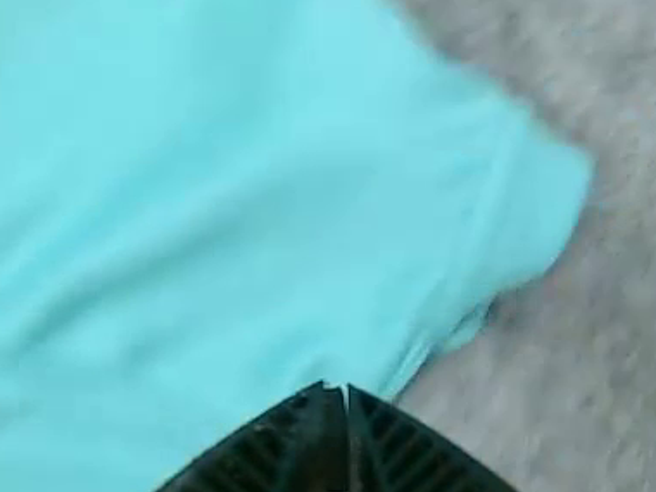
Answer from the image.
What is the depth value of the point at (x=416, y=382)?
~23.0 cm
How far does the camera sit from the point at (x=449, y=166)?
~21.5 cm
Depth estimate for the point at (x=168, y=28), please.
~20.3 cm
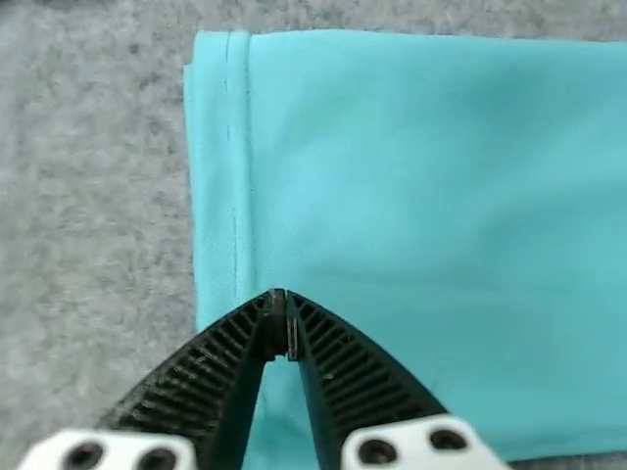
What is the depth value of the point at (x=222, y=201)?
~14.8 cm
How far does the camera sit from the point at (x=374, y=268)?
~14.7 cm
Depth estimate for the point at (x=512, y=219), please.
~15.0 cm
